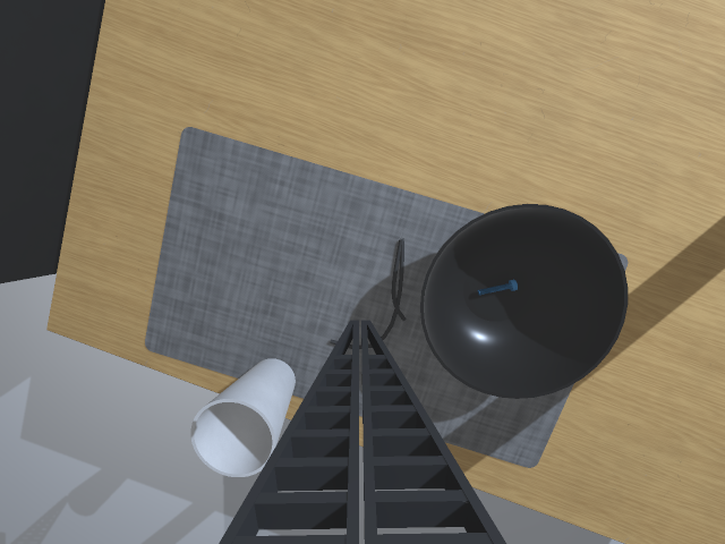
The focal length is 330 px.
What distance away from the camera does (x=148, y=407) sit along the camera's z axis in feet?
4.20

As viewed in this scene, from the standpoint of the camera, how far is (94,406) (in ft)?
4.25

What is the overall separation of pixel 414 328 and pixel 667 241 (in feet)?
0.90

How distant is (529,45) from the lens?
12.39 inches

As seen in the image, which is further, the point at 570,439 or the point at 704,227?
the point at 570,439

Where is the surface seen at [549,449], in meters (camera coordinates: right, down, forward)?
(0.220, 0.208, 0.384)

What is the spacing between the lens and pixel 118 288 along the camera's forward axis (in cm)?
38.7

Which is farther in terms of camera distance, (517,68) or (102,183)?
(102,183)

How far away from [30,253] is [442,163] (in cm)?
62.3

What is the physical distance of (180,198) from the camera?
0.36m

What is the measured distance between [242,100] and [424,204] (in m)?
0.22

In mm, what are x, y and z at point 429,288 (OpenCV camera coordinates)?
(66, 16, 321)

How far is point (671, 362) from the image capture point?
35.7cm

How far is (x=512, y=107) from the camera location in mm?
325

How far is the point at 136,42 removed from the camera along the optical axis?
339 millimetres

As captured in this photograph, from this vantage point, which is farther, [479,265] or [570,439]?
[570,439]

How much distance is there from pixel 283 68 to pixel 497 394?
381 mm
